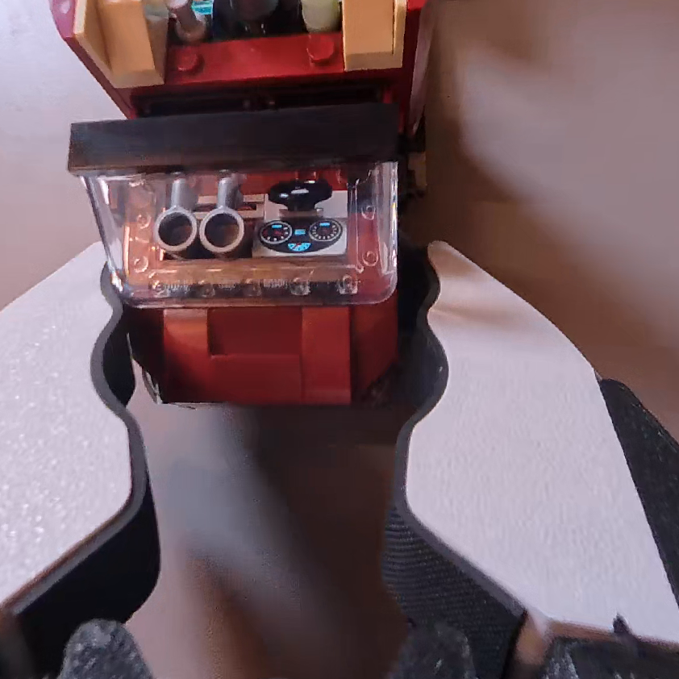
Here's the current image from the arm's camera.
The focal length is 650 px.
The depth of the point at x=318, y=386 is 11 cm.
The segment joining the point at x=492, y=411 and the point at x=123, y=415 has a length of 5 cm.
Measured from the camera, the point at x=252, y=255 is 10 cm away.
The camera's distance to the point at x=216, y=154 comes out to 9 cm.
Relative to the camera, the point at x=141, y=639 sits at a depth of 15 cm.
